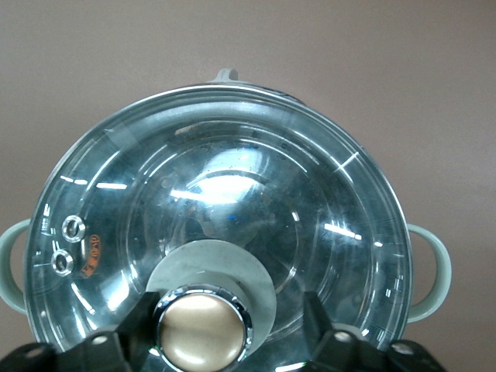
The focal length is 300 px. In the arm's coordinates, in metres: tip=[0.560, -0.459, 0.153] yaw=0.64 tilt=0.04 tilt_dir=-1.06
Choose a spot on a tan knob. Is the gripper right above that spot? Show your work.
Tan knob: at (204, 332)
Where the gripper would land: (231, 302)
Offset right in the image ≈ -0.009 m
Offset up in the image ≈ 0.005 m (measured in the arm's xy plane; from this camera angle, the point appears below the landing spot)
Image right, in the arm's axes = (cos(yaw), sin(yaw)) = (cos(0.64), sin(0.64)) = (0.802, 0.597)
Image up, in the arm's axes = (-sin(yaw), cos(yaw)) = (-0.597, 0.802)
Move = offset right * image right + offset up * image up = -0.009 * (0.802, 0.597) + 0.005 * (-0.597, 0.802) = (-0.010, -0.001) m
Target = tip + move = (0.560, -0.459) + (-0.010, -0.001) = (0.550, -0.460) m
Length of the move = sqrt((-0.010)^2 + (-0.001)^2) = 0.010 m
Lined up (within 0.02 m)? 0.010 < 0.02, so yes
